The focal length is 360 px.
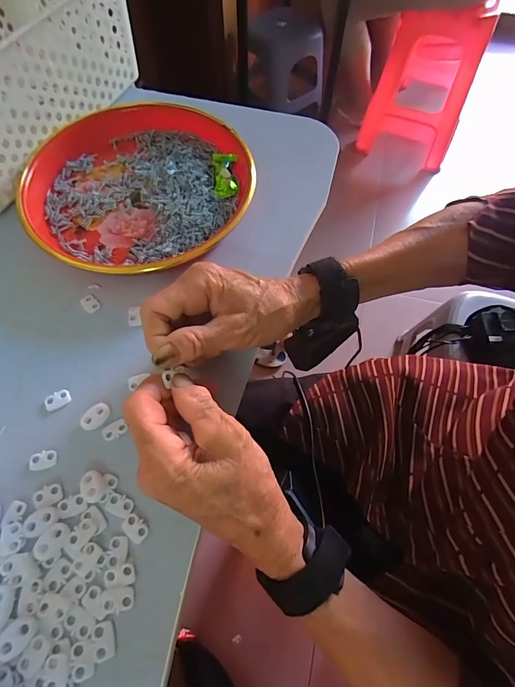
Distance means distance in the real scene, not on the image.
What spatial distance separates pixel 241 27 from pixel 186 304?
1.643 meters

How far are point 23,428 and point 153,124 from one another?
338 millimetres

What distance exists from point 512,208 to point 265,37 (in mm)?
1538

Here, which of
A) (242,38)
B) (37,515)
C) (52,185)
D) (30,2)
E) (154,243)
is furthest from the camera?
(242,38)

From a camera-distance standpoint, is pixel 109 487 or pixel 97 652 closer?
pixel 97 652

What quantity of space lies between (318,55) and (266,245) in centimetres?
130.0

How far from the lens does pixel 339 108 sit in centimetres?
157.9

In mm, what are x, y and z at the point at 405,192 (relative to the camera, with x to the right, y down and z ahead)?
(613, -626, 1485)

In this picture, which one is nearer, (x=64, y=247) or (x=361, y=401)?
(x=64, y=247)

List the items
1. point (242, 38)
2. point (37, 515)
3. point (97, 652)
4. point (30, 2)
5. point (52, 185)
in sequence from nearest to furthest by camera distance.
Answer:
point (97, 652), point (37, 515), point (52, 185), point (30, 2), point (242, 38)

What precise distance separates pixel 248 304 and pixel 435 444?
0.854 feet

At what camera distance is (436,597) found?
0.288m

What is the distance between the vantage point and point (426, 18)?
41.54 inches

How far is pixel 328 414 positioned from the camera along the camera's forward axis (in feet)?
1.342

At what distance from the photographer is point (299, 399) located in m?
0.416

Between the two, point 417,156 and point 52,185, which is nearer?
point 52,185

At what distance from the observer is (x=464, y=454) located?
328mm

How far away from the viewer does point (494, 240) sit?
287mm

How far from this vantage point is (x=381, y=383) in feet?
1.320

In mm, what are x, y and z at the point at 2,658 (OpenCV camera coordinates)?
(-140, 173, 197)

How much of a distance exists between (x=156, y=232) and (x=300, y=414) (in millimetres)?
244

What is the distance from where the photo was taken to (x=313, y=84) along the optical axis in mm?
1625

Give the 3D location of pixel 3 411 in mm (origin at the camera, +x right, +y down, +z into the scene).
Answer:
(-192, 52, 272)
